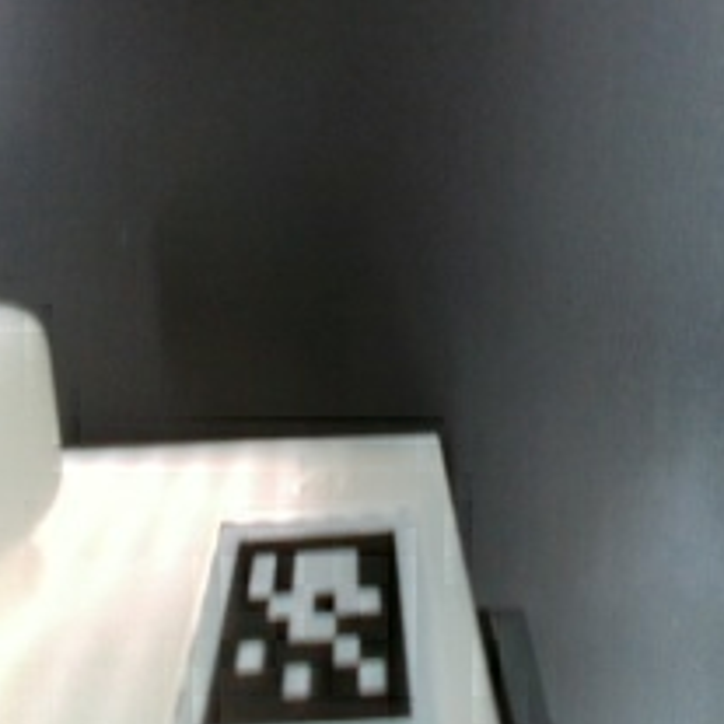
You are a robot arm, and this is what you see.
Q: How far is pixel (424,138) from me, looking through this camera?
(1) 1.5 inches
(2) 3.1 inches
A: 2
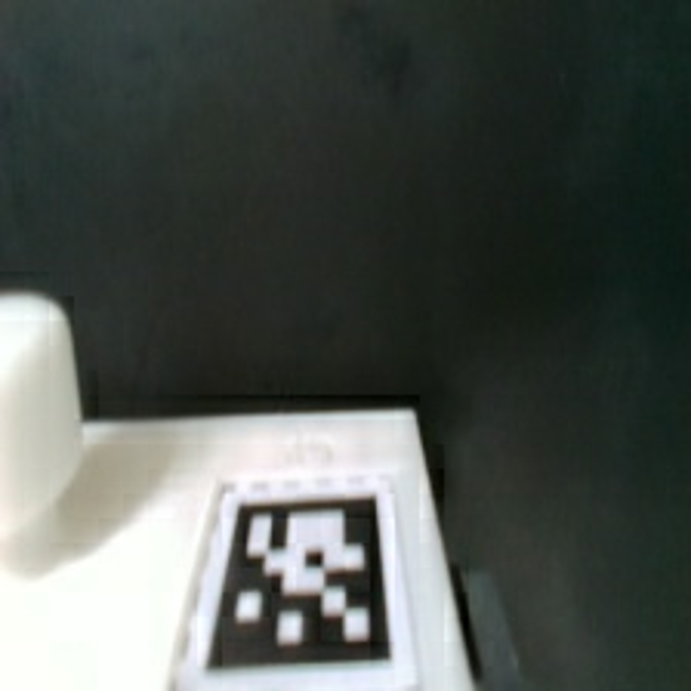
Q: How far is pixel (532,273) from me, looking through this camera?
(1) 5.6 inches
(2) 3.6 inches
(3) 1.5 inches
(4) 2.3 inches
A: 2
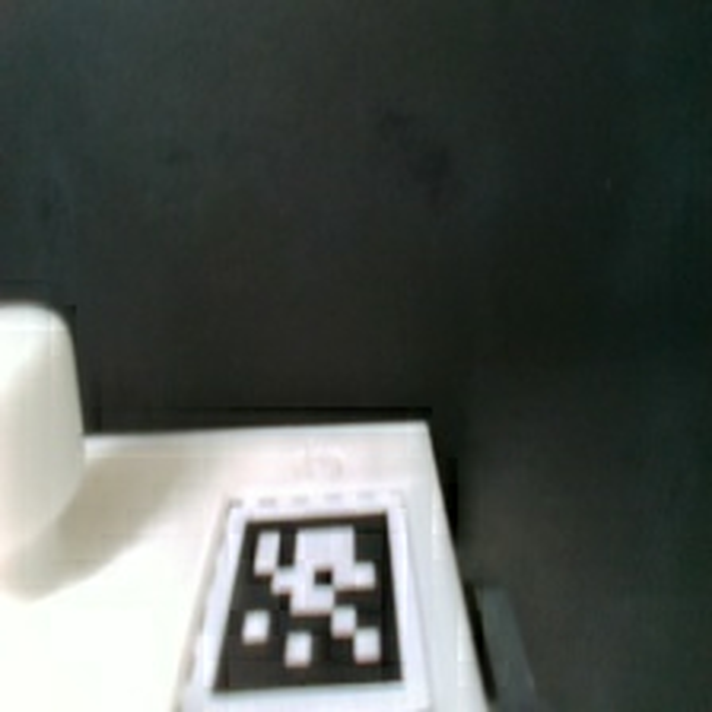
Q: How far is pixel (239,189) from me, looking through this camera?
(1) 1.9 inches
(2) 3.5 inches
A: 2
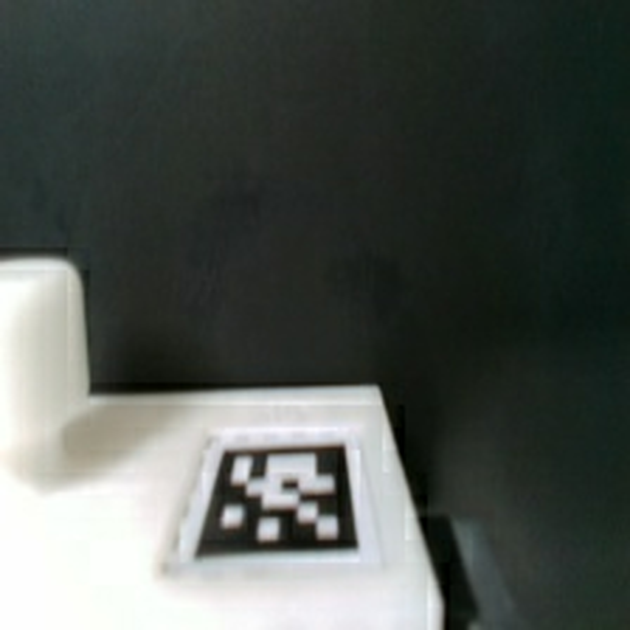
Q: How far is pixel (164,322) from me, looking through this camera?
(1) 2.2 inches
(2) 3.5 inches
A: 2
